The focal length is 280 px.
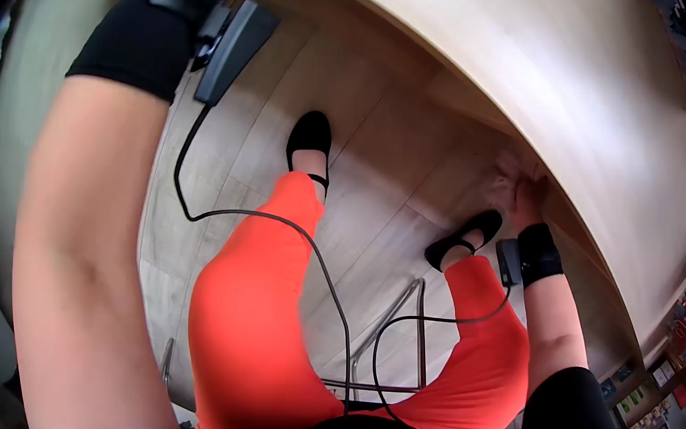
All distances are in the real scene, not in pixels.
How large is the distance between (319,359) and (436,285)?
529mm

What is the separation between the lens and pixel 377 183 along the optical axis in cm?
65.3

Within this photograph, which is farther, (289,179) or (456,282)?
(456,282)

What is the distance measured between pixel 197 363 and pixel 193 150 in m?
0.515

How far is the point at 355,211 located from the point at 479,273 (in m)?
0.324

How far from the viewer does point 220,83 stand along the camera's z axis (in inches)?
5.34

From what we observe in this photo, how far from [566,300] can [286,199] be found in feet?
1.430

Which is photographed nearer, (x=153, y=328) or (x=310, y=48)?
(x=310, y=48)

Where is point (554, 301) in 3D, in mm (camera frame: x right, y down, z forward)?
(280, 117, 280)

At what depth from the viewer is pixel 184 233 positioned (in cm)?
69.8

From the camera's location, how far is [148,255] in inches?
28.55

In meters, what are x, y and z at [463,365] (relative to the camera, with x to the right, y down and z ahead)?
(0.202, 0.261, 0.397)

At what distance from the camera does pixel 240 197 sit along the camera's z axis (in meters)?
0.657

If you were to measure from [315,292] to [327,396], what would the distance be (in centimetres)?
51.9

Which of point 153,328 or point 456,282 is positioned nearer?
point 456,282

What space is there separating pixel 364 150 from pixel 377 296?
44.0 cm

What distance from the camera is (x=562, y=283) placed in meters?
0.289

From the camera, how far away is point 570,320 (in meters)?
0.254

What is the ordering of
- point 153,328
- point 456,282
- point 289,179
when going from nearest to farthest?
point 289,179 → point 456,282 → point 153,328

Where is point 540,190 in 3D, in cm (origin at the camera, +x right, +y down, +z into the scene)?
(33.9, -4.5, 39.4)

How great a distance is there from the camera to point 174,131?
0.555 meters

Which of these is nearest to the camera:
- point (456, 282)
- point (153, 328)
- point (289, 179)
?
point (289, 179)

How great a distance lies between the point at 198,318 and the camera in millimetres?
219
